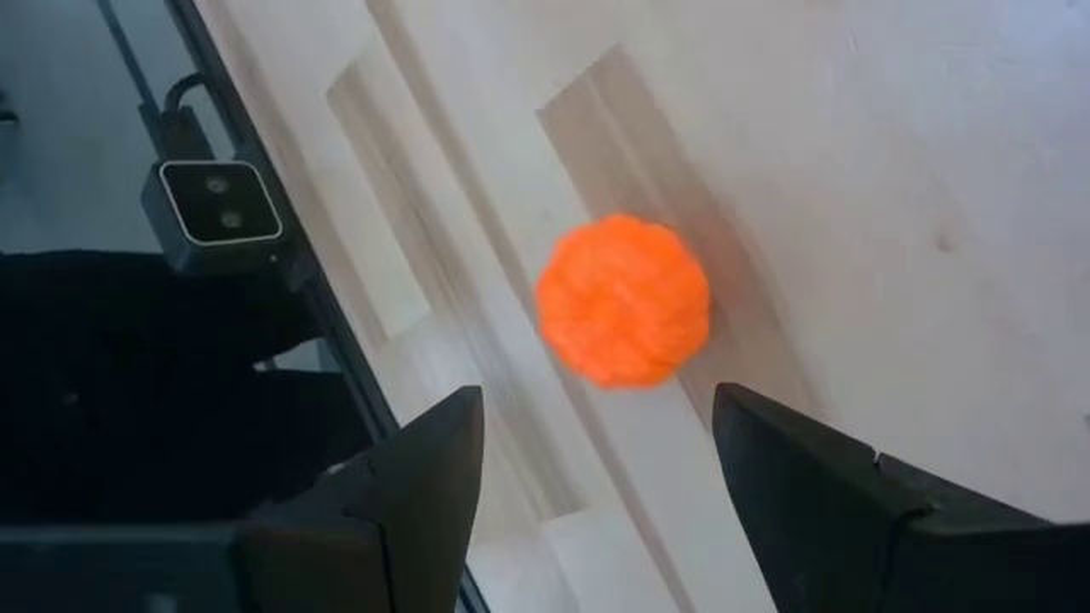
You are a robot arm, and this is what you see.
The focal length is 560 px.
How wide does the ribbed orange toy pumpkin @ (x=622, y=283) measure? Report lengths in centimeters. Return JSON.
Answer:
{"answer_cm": 4.8}
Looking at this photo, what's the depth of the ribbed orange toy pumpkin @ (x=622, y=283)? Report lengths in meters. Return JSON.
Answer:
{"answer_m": 0.154}
